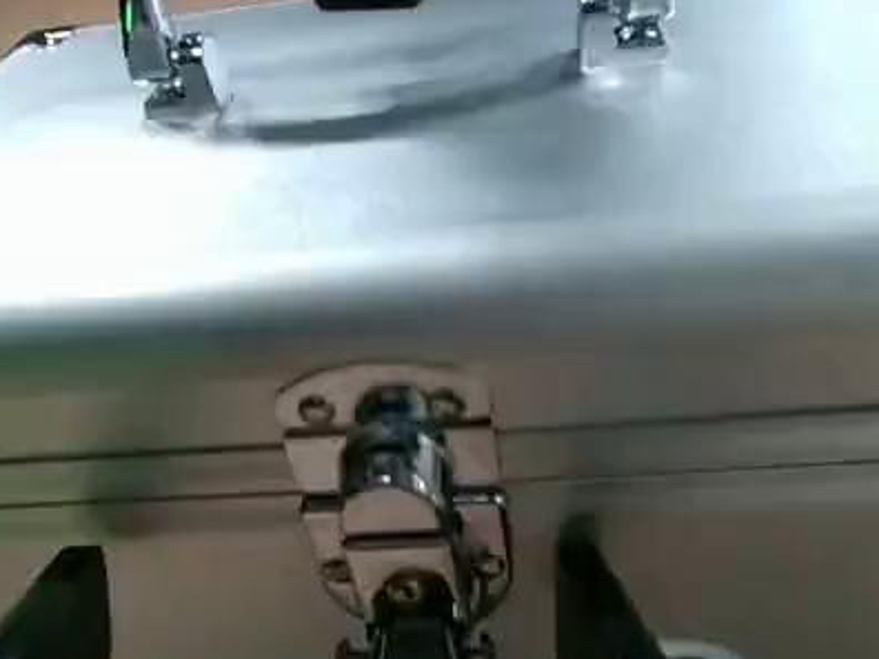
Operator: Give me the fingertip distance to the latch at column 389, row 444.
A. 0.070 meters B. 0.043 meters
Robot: B
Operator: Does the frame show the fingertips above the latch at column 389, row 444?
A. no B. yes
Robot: A
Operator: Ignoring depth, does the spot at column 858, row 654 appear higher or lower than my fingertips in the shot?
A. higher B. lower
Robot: B
